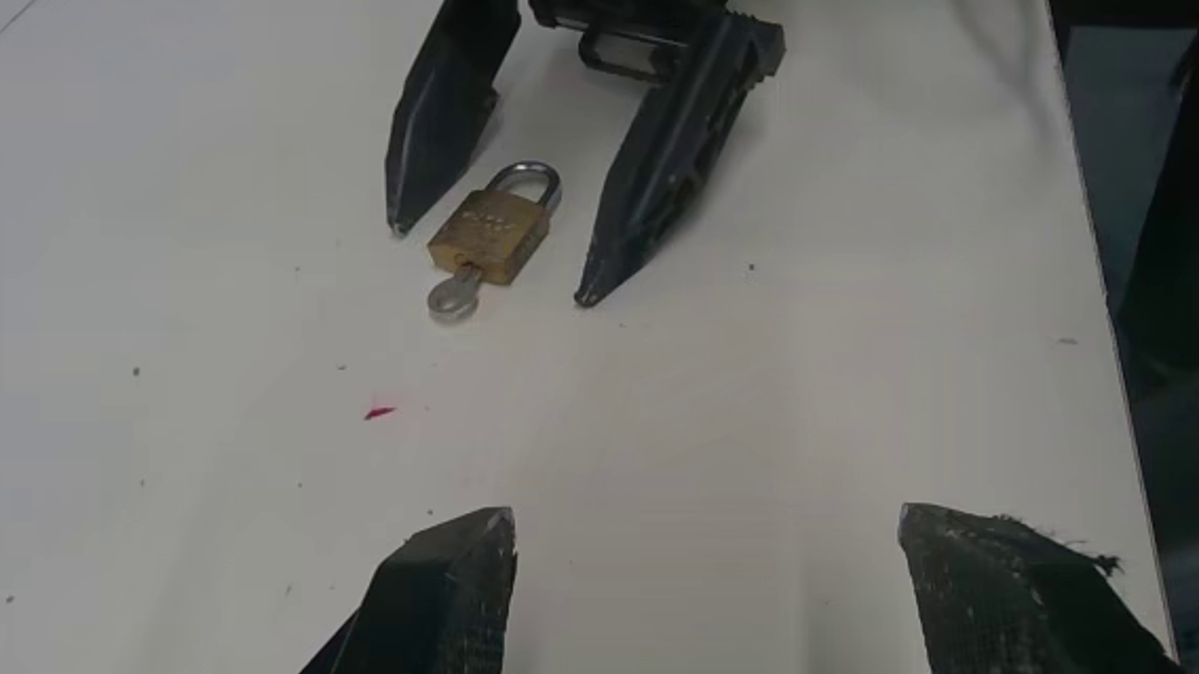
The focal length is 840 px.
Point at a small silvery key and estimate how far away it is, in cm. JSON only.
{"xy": [497, 231], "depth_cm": 21.5}
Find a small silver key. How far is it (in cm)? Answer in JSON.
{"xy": [454, 296], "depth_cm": 21.4}
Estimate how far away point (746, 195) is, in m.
0.223
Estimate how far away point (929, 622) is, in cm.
9.8
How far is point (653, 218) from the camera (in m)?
0.205
